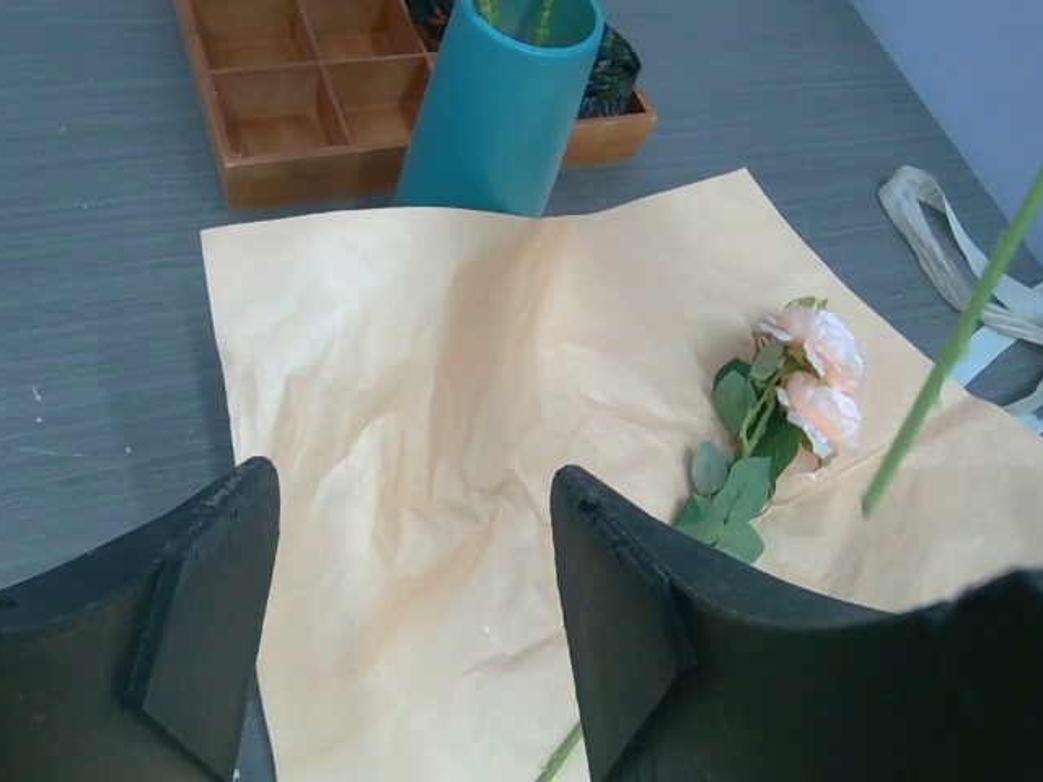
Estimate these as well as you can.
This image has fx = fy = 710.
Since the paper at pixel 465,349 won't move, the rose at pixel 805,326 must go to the left in the image to meet it.
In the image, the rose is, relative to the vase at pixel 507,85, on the right.
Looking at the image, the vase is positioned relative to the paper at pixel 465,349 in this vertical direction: up.
